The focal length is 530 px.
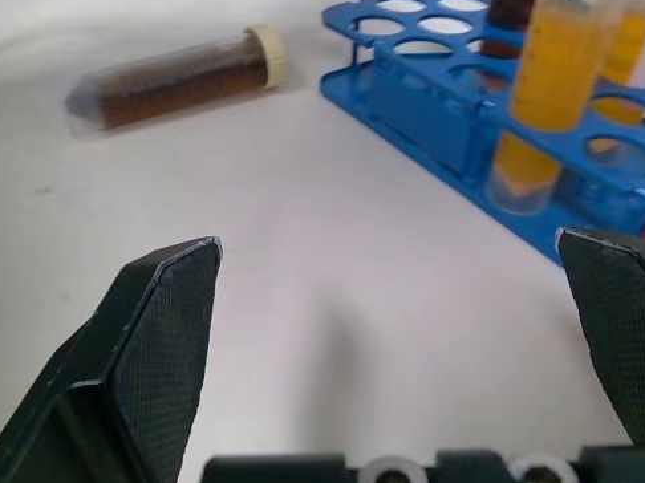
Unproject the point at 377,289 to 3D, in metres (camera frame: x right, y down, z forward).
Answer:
(0.020, 0.018, 0.192)

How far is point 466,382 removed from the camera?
164mm

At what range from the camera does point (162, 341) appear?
7.5 cm

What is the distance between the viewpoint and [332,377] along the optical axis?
0.16 metres

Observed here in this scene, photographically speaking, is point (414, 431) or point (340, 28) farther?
point (340, 28)

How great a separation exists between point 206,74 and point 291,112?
47mm

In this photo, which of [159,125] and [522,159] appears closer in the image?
[522,159]

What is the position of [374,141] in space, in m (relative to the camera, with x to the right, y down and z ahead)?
(0.027, -0.051, 0.266)

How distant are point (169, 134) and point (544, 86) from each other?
0.565 ft

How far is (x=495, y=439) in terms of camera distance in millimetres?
150

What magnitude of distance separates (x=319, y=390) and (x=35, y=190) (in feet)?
0.51

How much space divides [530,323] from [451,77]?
4.51 inches

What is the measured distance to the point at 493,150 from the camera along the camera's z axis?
22.7 centimetres

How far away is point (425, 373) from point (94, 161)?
6.93 inches

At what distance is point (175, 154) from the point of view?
249 millimetres

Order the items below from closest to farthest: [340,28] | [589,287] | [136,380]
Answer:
[136,380], [589,287], [340,28]

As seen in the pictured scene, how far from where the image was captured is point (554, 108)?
19.1 centimetres

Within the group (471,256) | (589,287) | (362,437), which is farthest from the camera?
(471,256)

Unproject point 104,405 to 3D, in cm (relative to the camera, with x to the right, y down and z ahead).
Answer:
(-2.5, 1.9, 6.2)

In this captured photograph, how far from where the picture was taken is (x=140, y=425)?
67 millimetres

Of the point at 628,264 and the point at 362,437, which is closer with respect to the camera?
the point at 628,264

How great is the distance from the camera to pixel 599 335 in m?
0.09

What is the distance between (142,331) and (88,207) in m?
0.17
